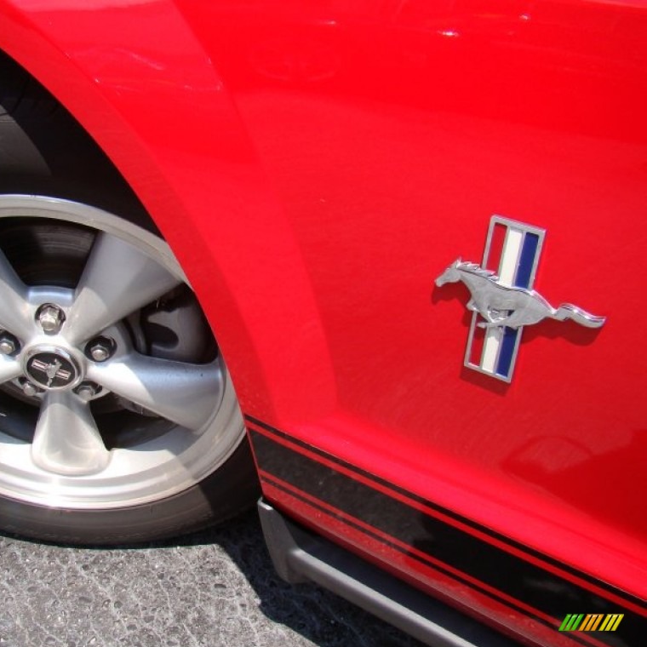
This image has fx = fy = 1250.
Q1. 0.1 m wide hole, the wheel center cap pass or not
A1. yes

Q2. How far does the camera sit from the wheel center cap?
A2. approximately 1.42 m

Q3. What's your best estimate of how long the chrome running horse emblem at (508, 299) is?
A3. approximately 0.14 m

